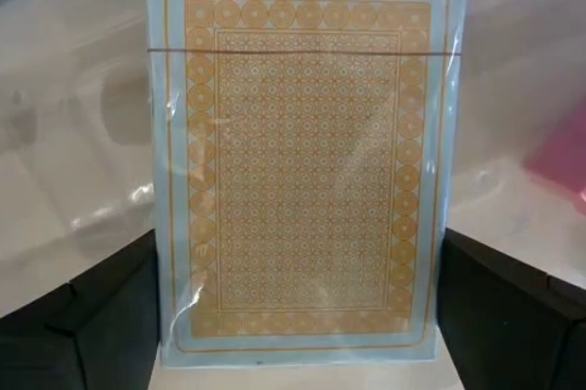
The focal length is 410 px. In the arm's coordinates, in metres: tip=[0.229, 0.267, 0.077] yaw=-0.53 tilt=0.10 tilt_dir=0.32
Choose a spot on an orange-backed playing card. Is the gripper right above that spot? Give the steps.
Orange-backed playing card: at (304, 156)
Where the gripper would land: (304, 249)
Offset right in the image: about -0.004 m
Offset up in the image: about 0.028 m
Image right, in the arm's axes = (cos(yaw), sin(yaw)) = (cos(-0.53), sin(-0.53)) = (0.863, -0.506)
Image up, in the arm's axes = (-sin(yaw), cos(yaw)) = (0.506, 0.863)
Move = offset right * image right + offset up * image up = -0.004 * (0.863, -0.506) + 0.028 * (0.506, 0.863) = (0.011, 0.026) m
Goal = tip + move = (0.229, 0.267) + (0.011, 0.026) = (0.240, 0.293) m
Distance to move = sqrt(0.011^2 + 0.026^2) = 0.028 m
Lined up (within 0.02 m)? 0.028 >= 0.02, so no
